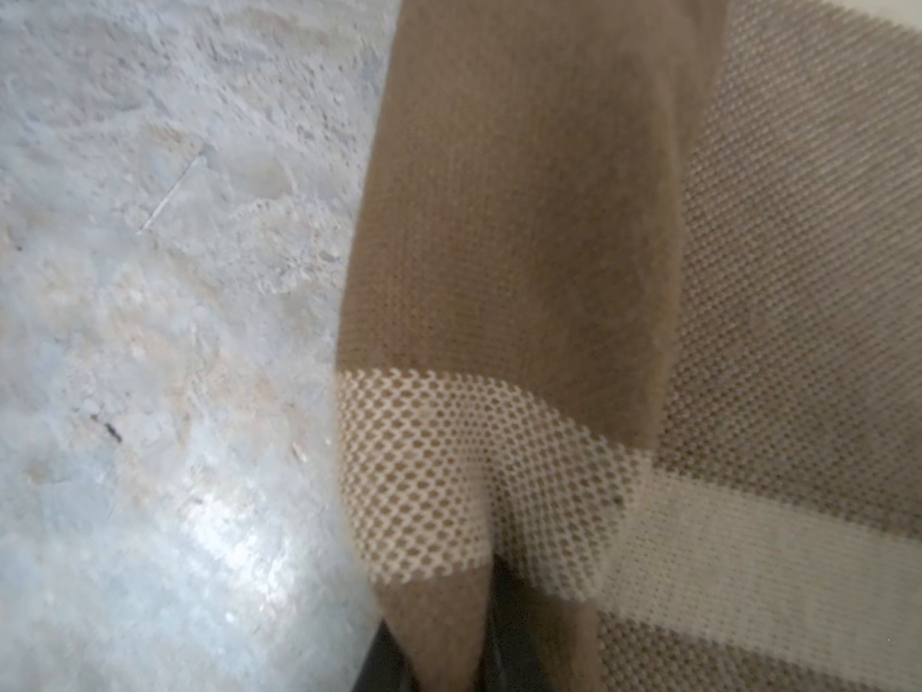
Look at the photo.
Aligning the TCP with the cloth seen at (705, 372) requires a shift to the right.
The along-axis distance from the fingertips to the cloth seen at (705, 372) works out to 19 mm.
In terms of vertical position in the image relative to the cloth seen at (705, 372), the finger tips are further down.
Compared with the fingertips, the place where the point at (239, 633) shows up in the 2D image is lower.
